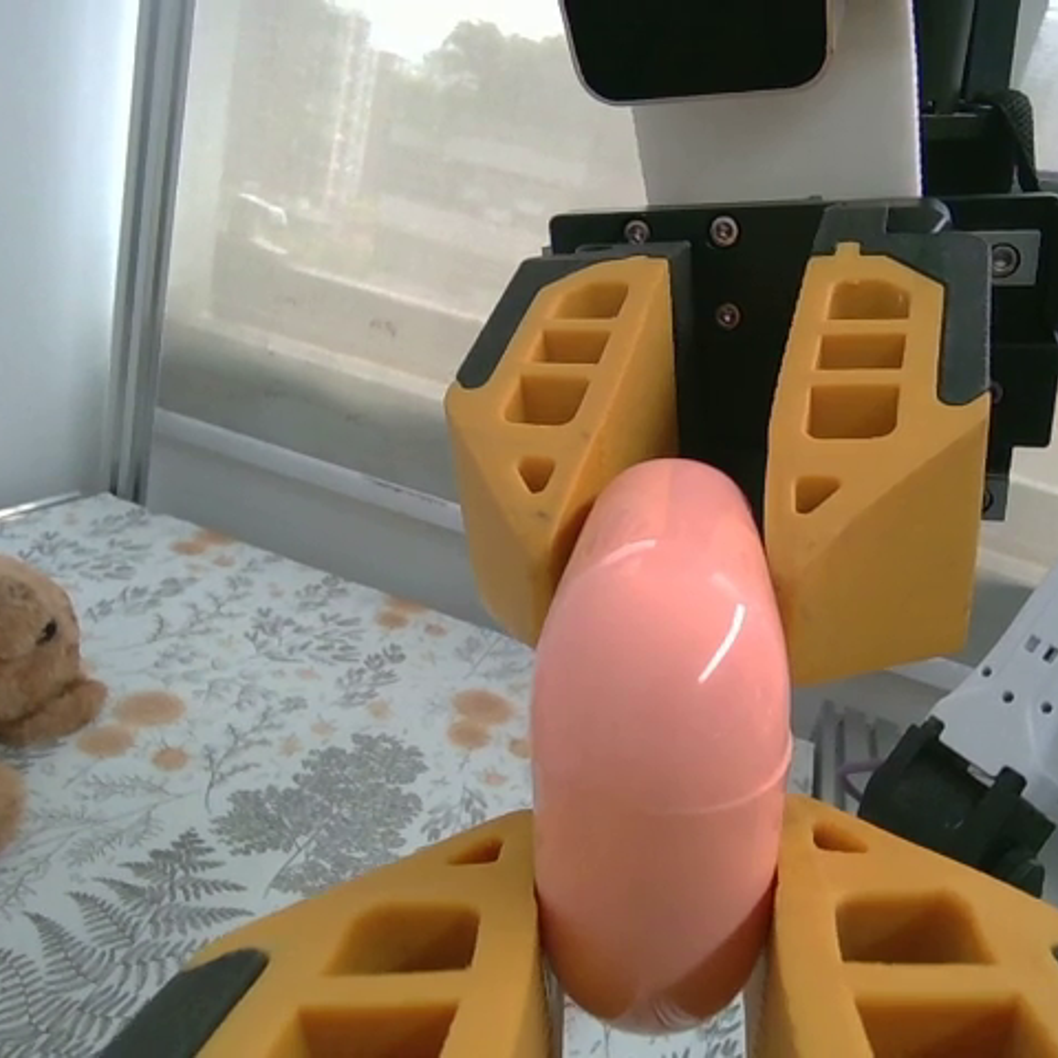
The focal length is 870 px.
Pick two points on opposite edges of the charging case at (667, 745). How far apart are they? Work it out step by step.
True size ≈ 2.0 cm
Edge pixels: (532, 745), (790, 745)
Size in the image = 790 - 532 = 258 px
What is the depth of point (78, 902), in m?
0.400
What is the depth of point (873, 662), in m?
0.103
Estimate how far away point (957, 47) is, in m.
0.204
